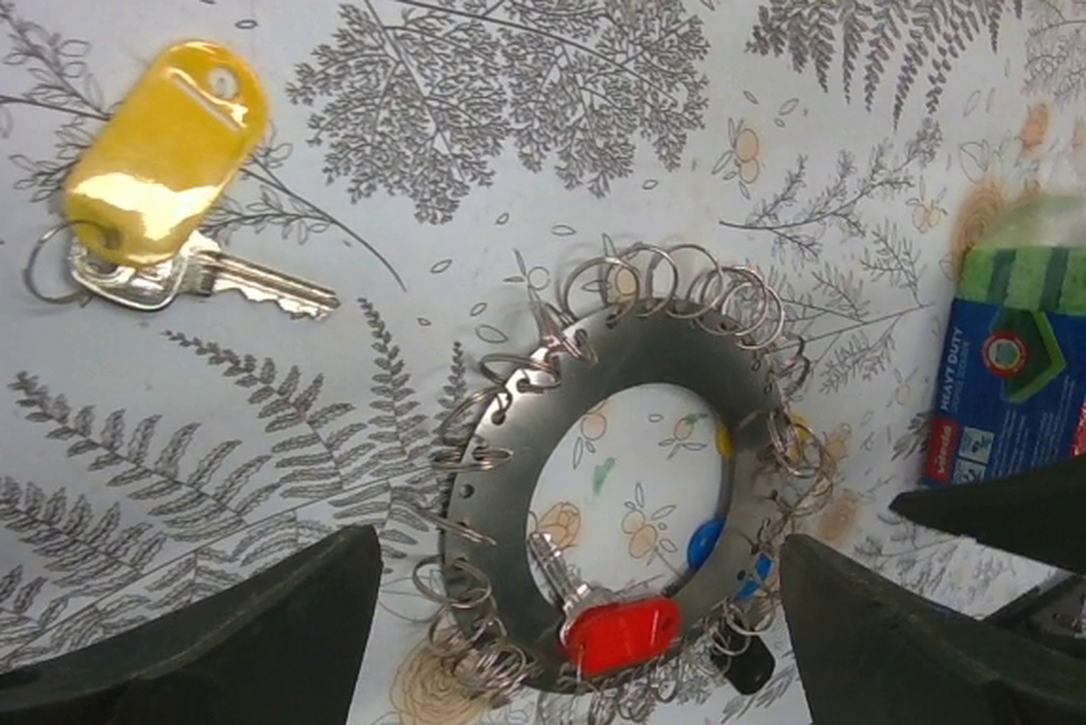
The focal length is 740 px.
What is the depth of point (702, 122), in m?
0.223
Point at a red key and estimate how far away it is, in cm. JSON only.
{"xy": [617, 635], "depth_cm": 25.6}
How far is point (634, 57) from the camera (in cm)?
20.3
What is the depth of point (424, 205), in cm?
18.2
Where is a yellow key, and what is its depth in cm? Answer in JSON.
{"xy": [188, 123], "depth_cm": 14.6}
